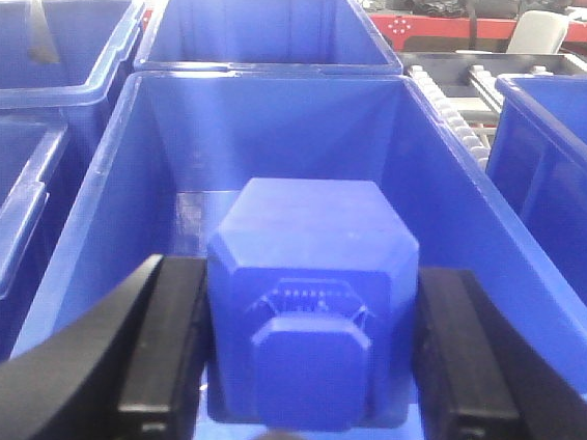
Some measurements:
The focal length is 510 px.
From where the camera sits, does the open blue bin at x=116, y=160 lie nearer than the spot at x=166, y=380? Answer yes or no.
No
What's the 3D distance the spot at x=154, y=219 to the open blue bin at x=116, y=160? Use m. Digits only.
0.143
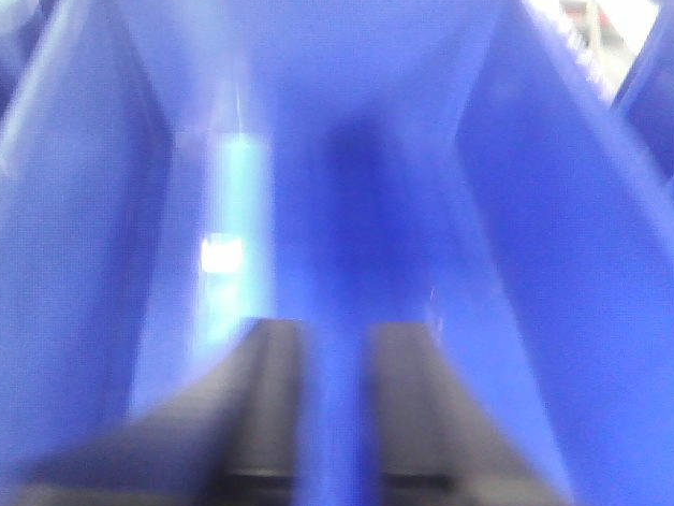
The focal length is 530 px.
From where the camera sits, does the bin wall at x=78, y=255 lie nearer than the spot at x=120, y=463? Answer yes or no.
No
What's the 3D distance the bin wall at x=78, y=255 to the spot at x=106, y=323? Use m. Digits only.
0.064
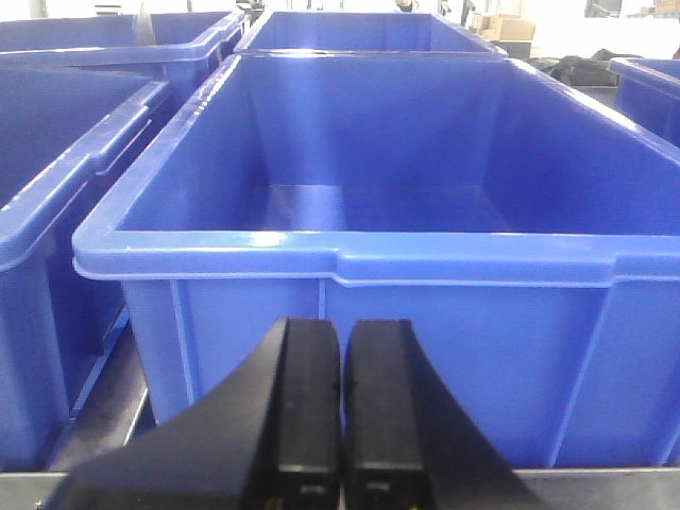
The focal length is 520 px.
From where the camera sits, does the spot at x=278, y=101 lie nearer than the large blue bin at x=350, y=255? Answer yes or no.
No
What's the 3D distance the spot at x=37, y=376 to the large blue bin at x=350, y=255? Use m. Digits only.
0.192
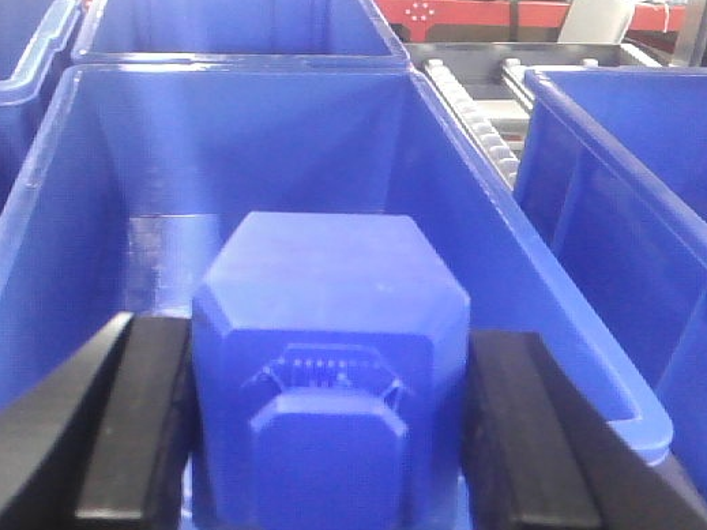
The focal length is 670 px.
From where the camera sits, does the spot at x=195, y=47 lie nearer than the long bin at x=531, y=270? Answer yes or no.
No
What's the 3D distance the spot at x=651, y=322 to the long bin at x=531, y=270? Use m. Digits only.
0.158
